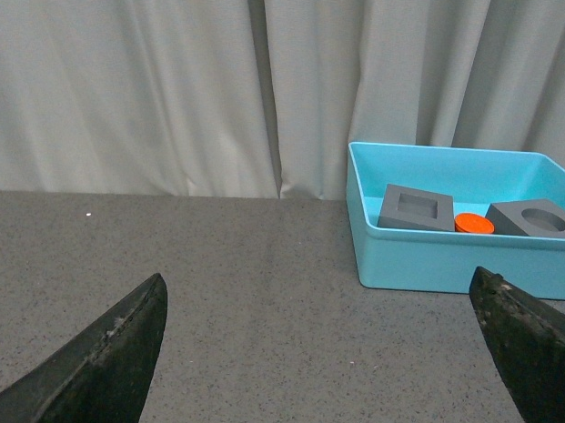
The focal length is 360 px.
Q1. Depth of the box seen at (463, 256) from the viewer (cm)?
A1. approximately 41.8 centimeters

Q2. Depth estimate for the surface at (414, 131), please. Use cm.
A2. approximately 58.7 centimeters

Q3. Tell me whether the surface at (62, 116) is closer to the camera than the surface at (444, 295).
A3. no

